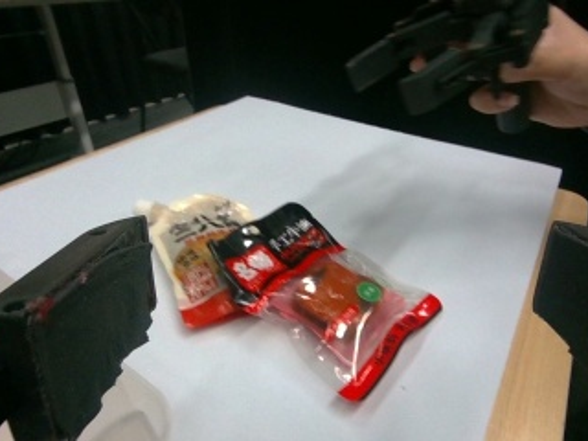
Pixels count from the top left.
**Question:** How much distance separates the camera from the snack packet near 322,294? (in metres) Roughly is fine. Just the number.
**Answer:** 0.27

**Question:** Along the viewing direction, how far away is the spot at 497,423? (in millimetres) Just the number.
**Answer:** 241

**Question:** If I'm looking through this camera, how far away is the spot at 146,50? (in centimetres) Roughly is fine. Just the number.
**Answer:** 233

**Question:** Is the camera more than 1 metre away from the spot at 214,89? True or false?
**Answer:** True.

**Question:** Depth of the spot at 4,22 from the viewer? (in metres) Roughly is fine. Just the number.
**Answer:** 1.56

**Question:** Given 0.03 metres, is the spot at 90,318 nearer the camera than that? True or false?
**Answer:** False.

